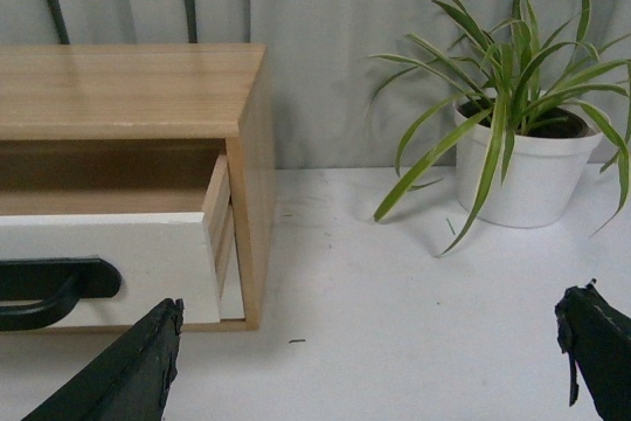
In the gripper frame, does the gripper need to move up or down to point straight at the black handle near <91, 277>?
Down
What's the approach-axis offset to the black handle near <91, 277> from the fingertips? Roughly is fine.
About 13 cm
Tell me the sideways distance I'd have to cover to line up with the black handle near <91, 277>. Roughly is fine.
Left: 13 cm
